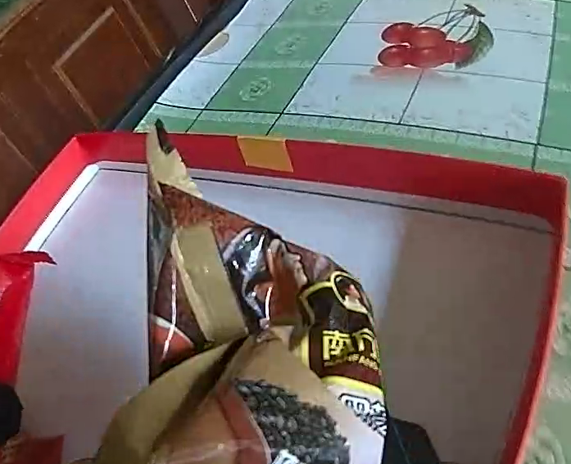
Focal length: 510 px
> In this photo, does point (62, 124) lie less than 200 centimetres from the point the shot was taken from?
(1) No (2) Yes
(2)
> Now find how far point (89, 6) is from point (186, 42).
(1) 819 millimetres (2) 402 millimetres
(1)
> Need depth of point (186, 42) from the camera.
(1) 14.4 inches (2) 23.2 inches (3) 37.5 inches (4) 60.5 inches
(1)
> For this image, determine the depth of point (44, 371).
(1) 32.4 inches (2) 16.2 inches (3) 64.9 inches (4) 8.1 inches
(4)
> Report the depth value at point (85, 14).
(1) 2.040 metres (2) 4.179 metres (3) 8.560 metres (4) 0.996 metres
(4)
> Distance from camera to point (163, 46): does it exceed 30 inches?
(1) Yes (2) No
(1)
